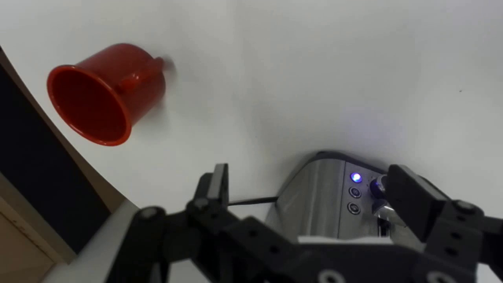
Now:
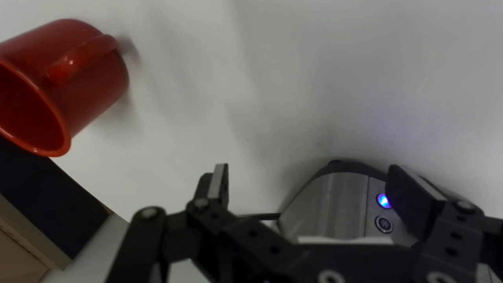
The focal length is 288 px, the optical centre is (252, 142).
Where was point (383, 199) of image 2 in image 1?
[355, 176]
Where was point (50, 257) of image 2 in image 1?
[57, 250]
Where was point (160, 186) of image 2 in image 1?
[178, 176]
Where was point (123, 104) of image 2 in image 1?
[158, 109]
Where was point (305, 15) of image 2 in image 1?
[301, 49]
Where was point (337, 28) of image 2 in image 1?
[322, 59]
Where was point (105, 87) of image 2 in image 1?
[151, 94]
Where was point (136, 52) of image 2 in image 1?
[175, 69]
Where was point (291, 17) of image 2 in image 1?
[292, 51]
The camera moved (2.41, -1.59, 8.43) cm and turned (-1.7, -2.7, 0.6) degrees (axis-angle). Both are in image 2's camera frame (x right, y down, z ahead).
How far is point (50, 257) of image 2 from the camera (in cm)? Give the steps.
Same point in image 1: (57, 250)
Lens distortion: small
Without the rotation = (57, 250) rotated by (1.7, 2.7, -0.6) degrees = (79, 239)
Disparity in x = 79 - 50 = 29 px
Pixels from centre = 79 - 252 = -173 px
Depth = (focal length × move right - pixels from centre × move ahead) / disparity = (288 × 2.41 - (-173) × 8.43) / 29 = (694.08 - (-1458.39)) / 29 = 2152.47 / 29 = 74.2 cm
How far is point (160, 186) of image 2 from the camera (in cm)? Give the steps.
Same point in image 1: (178, 176)
Lens distortion: small
Without the rotation = (178, 176) rotated by (1.7, 2.7, -0.6) degrees = (193, 168)
Disparity in x = 193 - 160 = 33 px
Pixels from centre = 193 - 252 = -59 px
Depth = (focal length × move right - pixels from centre × move ahead) / disparity = (288 × 2.41 - (-59) × 8.43) / 33 = (694.08 - (-497.37)) / 33 = 1191.45 / 33 = 36.1 cm
